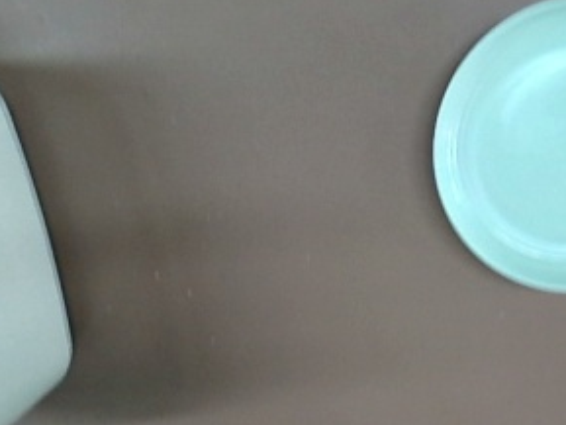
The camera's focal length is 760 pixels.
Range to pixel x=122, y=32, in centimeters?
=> 55.9 centimeters.
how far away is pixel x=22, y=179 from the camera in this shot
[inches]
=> 22.0 inches.
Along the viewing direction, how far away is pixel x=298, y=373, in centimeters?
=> 58.6 centimeters.
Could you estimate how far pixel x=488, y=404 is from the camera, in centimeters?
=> 56.5 centimeters.
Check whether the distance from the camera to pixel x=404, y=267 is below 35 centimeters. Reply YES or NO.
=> NO.
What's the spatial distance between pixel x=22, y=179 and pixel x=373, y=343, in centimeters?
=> 27.3 centimeters.
